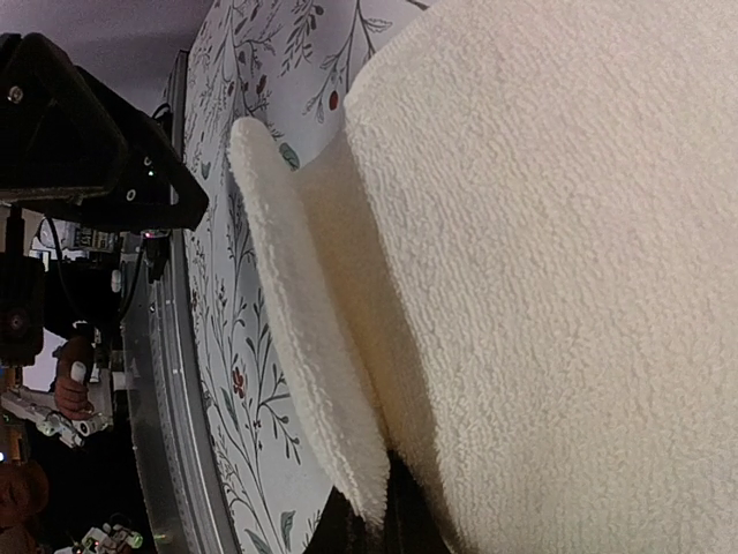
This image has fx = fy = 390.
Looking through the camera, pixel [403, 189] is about 10.0 centimeters away.
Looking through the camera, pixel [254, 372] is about 17.3 centimeters away.
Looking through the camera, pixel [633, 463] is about 5.5 centimeters away.
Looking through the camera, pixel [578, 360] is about 6.6 centimeters away.
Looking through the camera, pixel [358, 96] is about 11.4 centimeters away.
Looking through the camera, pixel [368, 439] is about 8.1 centimeters away.
